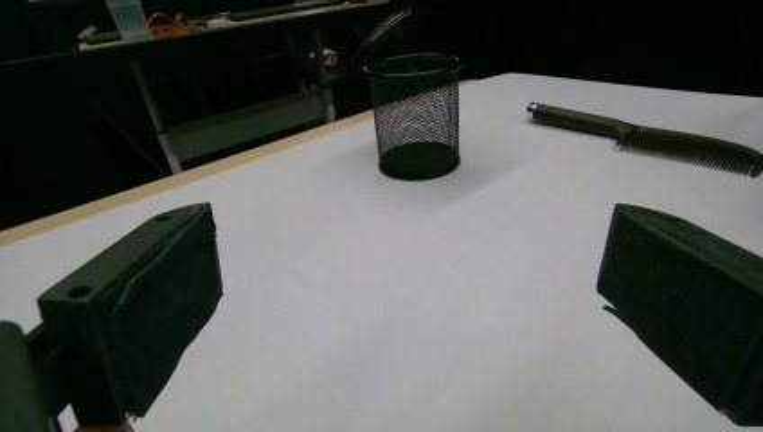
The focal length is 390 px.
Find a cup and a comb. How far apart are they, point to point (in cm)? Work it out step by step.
Cup: at (414, 116), depth ≈ 34.3 cm
Comb: at (657, 139), depth ≈ 37.2 cm
Offset across the image ≈ 23.6 cm
Depth offset = 37.2 - 34.3 = 2.9 cm
Distance = sqrt(offset across the image^2 + depth offset^2) = sqrt(23.6^2 + 2.9^2) = 23.8 cm
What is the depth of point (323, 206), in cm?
35.1
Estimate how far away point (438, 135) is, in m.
0.356
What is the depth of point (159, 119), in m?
1.479
